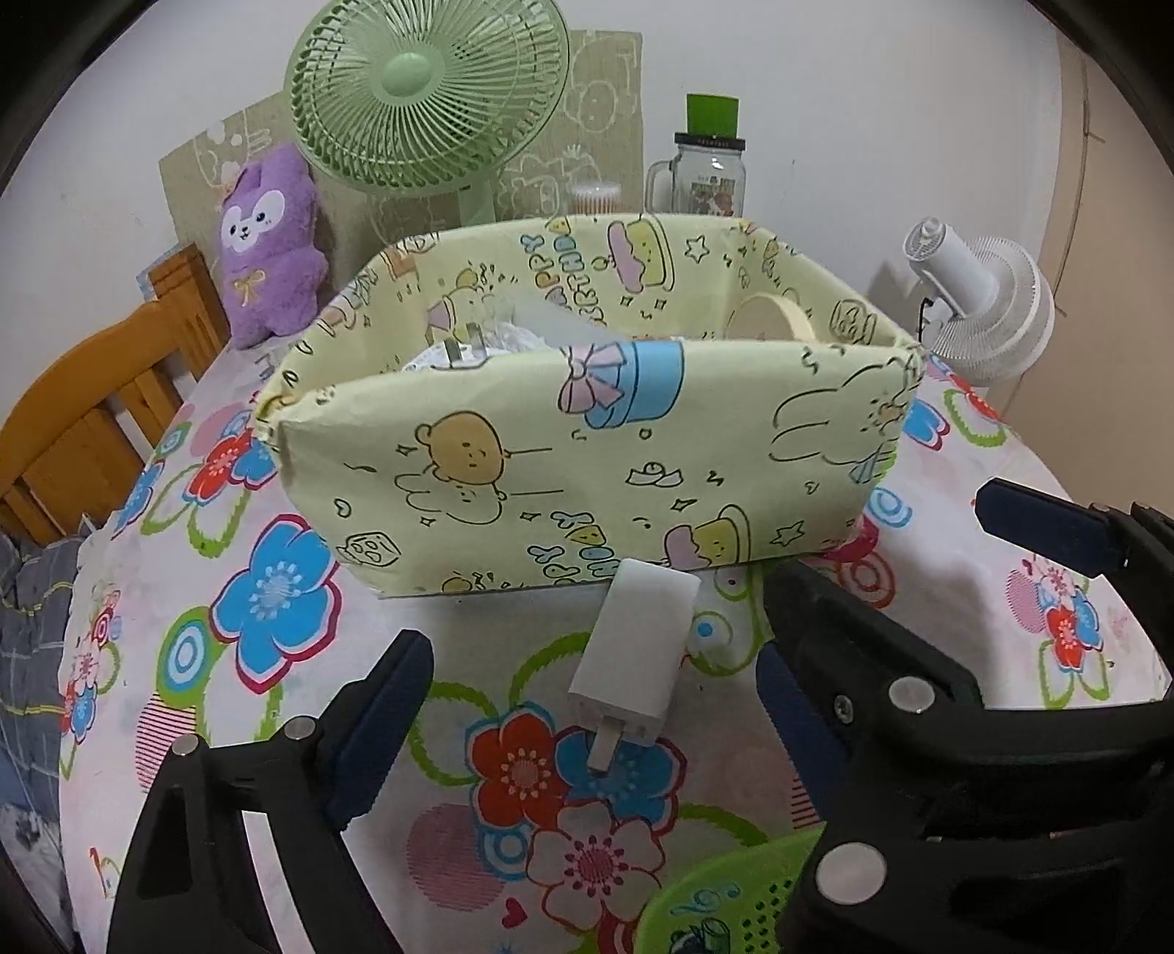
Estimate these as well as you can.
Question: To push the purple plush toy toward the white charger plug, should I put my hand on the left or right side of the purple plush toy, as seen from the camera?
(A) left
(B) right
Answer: A

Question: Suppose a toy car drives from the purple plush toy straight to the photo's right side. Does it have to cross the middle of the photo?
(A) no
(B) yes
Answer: B

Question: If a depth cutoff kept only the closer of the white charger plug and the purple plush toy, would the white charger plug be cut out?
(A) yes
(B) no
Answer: B

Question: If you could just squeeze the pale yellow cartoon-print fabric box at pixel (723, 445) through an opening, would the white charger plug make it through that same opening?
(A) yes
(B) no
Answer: A

